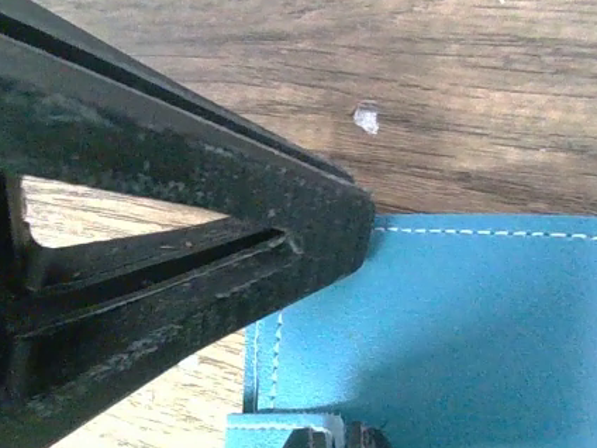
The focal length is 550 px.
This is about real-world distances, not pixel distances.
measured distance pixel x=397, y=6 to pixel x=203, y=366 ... 9.6 cm
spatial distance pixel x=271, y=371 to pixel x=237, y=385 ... 2.7 cm
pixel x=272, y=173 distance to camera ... 8.1 cm
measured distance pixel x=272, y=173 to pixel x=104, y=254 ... 4.2 cm
